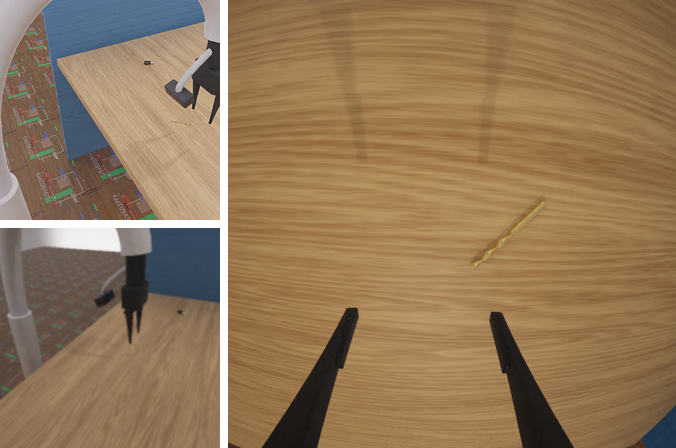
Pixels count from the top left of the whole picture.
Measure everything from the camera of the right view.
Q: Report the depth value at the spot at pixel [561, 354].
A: around 22.1 cm
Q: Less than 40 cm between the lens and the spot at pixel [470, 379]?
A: yep
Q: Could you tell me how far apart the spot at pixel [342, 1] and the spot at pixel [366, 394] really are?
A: around 30.9 cm
